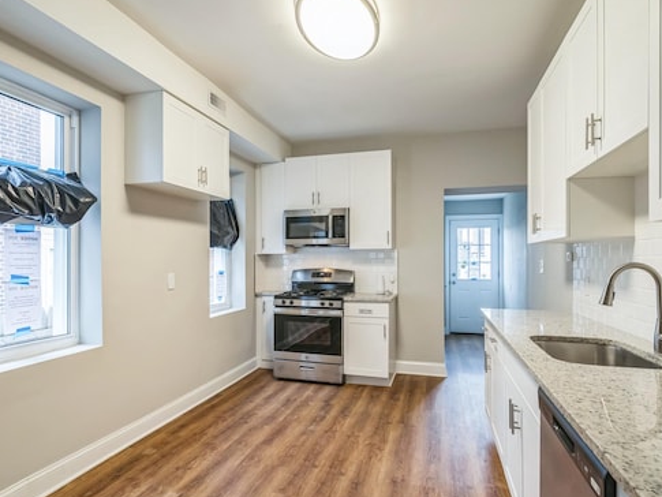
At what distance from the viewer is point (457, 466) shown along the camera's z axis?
2.42m

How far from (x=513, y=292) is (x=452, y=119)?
3.10 metres

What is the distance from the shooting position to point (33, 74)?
2.05m

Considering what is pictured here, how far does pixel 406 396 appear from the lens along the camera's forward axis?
367 centimetres

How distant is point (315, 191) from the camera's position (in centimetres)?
440

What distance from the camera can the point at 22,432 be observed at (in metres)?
1.92

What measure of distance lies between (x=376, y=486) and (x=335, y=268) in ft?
8.76

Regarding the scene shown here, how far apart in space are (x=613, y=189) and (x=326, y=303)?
8.47 ft

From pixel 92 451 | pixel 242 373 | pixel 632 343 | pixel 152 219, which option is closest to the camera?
pixel 632 343

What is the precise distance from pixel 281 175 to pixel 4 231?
9.23 feet

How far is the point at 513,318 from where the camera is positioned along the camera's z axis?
265cm

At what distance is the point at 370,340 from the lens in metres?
3.94

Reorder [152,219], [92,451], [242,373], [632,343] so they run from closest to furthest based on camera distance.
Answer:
[632,343] < [92,451] < [152,219] < [242,373]

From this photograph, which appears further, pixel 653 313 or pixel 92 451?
pixel 92 451

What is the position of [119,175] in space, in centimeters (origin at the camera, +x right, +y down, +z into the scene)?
(-139, -48, 259)

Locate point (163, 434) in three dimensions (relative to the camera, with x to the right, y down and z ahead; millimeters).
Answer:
(-1192, 1322, 2761)

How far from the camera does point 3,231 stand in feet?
6.68

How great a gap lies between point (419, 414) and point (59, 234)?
2899 mm

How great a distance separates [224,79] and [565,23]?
2.27m

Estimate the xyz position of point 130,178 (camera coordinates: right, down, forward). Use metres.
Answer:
(-1.33, -0.46, 2.62)

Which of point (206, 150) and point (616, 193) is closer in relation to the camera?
point (616, 193)

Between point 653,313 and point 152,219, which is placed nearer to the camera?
point 653,313

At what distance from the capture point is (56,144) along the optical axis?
2393 millimetres
